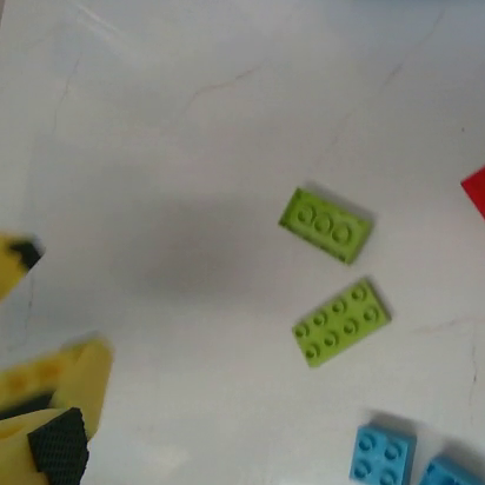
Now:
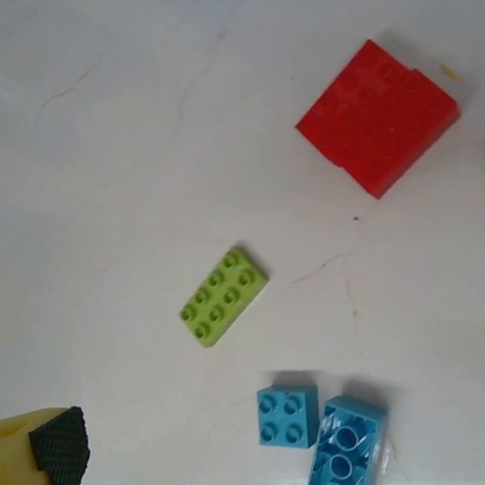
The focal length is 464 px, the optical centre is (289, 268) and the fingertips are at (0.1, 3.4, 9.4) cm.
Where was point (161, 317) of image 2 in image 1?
[271, 325]
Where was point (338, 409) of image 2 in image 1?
[439, 468]
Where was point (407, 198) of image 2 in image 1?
out of view
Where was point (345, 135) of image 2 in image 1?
out of view
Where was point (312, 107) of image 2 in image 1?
[484, 168]
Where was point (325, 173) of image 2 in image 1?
[479, 235]
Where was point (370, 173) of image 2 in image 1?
out of view
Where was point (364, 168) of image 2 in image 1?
out of view
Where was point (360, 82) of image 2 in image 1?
out of view
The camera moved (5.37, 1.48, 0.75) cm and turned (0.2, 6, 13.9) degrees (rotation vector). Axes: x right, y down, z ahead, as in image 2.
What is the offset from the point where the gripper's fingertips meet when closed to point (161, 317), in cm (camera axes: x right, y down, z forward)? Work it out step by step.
Same point in image 1: (271, 325)
Lens distortion: small
Corrected for the turn = (271, 325) rotated by (-0.2, -6, -13.9) degrees = (237, 336)
Parallax in x = 237 − 161 = 76 px
Pixels from centre = 237 − 289 = -52 px
Depth = (focal length × move right − pixels from centre × move ahead) ÷ parallax = (464 × 5.37 − (-52) × 0.75) ÷ 76 = (2491.68 − (-39)) ÷ 76 = 2530.68 ÷ 76 = 33.3 cm
Right of the camera = (x − centre x) × depth ÷ focal length = (161 − 289) × 33.3 ÷ 464 = -9.2 cm
Down from the camera = (y − centre y) × depth ÷ focal length = (317 − 268) × 33.3 ÷ 464 = 3.5 cm
From the fingertips = (right, down, depth) − fingertips = (-9.2, 3.5, 33.3) − (0.1, 3.4, 9.4) = (-9.3, 0.1, 23.9) cm
Between the fingers? no
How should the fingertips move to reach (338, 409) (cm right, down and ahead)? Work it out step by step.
Same point in image 1: (439, 468)
Lens distortion: small
Corrected for the turn = (439, 468) rotated by (-0.2, -6, -13.9) degrees = (429, 429)
Parallax in x = 429 − 338 = 91 px
Pixels from centre = 429 − 289 = 140 px
Depth = (focal length × move right − pixels from centre × move ahead) ÷ parallax = (464 × 5.37 − 140 × 0.75) ÷ 91 = (2491.68 − 105) ÷ 91 = 2386.68 ÷ 91 = 26.2 cm
Right of the camera = (x − centre x) × depth ÷ focal length = (338 − 289) × 26.2 ÷ 464 = 2.8 cm
Down from the camera = (y − centre y) × depth ÷ focal length = (409 − 268) × 26.2 ÷ 464 = 8.0 cm
From the fingertips = (right, down, depth) − fingertips = (2.8, 8.0, 26.2) − (0.1, 3.4, 9.4) = (2.7, 4.6, 16.8) cm
Between the fingers? no
